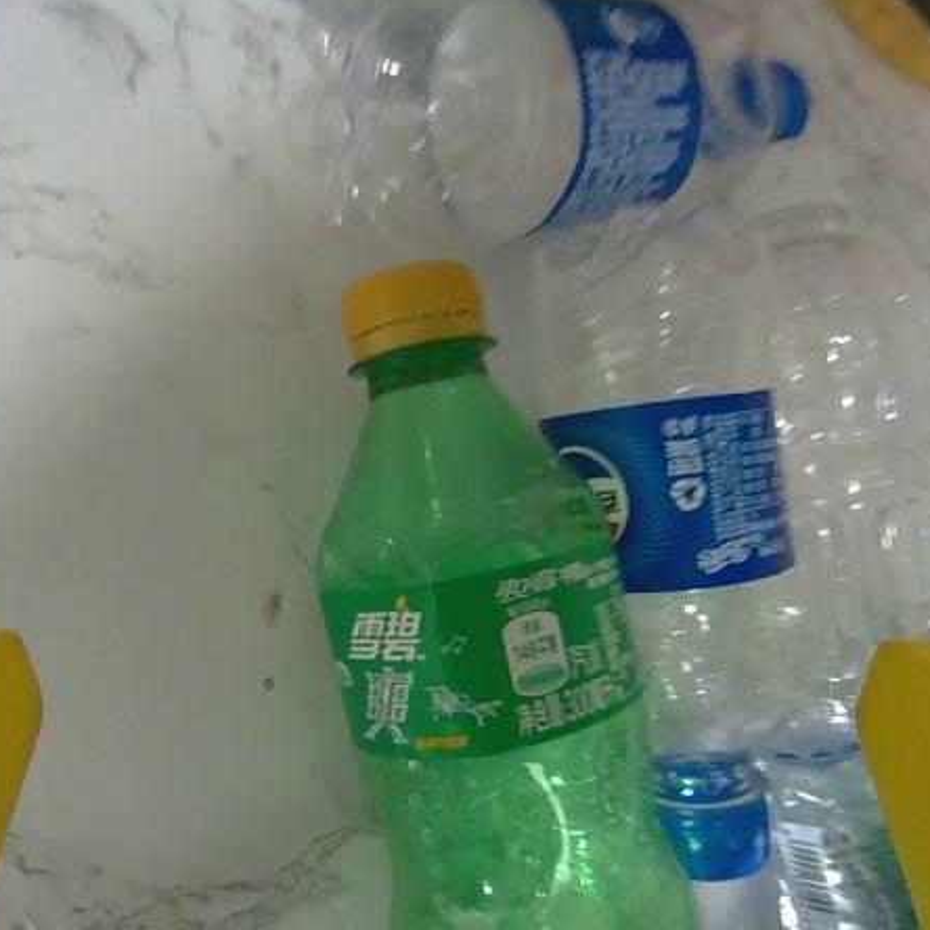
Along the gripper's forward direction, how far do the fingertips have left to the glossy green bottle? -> 3.7 cm from the fingertips.
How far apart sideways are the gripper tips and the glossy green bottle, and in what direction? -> It's 0.4 cm right.
